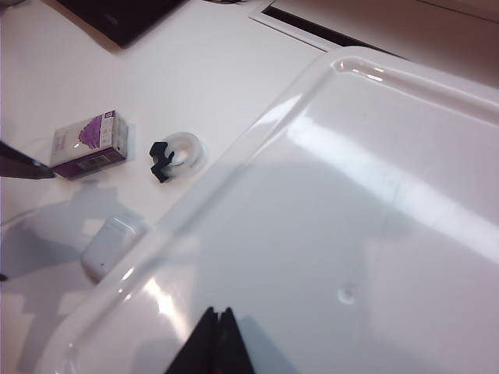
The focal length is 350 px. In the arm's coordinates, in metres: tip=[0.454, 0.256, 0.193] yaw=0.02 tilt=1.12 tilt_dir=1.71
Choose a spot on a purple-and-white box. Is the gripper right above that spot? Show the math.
Purple-and-white box: pixel (89, 144)
Spot straight below the gripper: (298, 373)
Error right in the image ~ -0.209 m
Error up in the image ~ 0.211 m
Image right, in the arm's axes = (cos(yaw), sin(yaw)) = (cos(0.02), sin(0.02)) = (1.000, 0.020)
Image up, in the arm's axes = (-sin(yaw), cos(yaw)) = (-0.020, 1.000)
Move = error right * image right + error up * image up = -0.209 * (1.000, 0.020) + 0.211 * (-0.020, 1.000) = (-0.213, 0.207) m
Target = tip + move = (0.454, 0.256) + (-0.213, 0.207) = (0.241, 0.463) m
Length of the move = sqrt((-0.213)**2 + 0.207**2) = 0.297 m
Lined up (within 0.02 m)? 0.297 >= 0.02, so no
